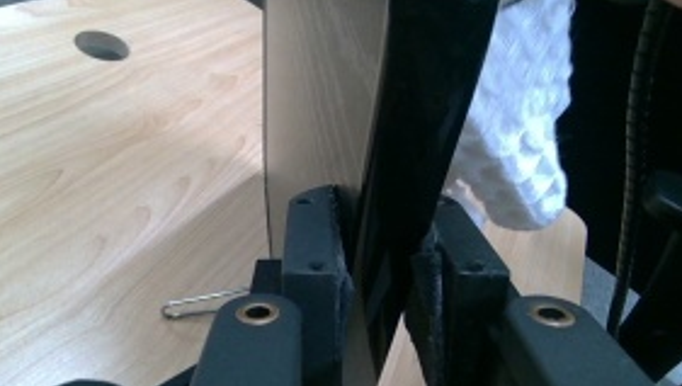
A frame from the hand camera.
Which sits further from the lens, the spot at pixel column 277, row 270 or the spot at pixel column 47, row 120? -> The spot at pixel column 47, row 120
Check: the spot at pixel column 23, row 61 nearer than 280 millimetres to camera? -> No
depth of the spot at pixel column 341, row 236
Report lengths in millimeters. -> ~96 millimetres
Depth estimate for the spot at pixel column 355, row 343, please. Report lengths in millimeters. -> ~98 millimetres
how far between the spot at pixel column 457, row 61 and the spot at pixel column 23, row 61
Report lengths in millimeters. -> ~466 millimetres
Estimate the distance between the camera and the spot at pixel column 365, row 226. Report lengths in millimeters. -> ~86 millimetres
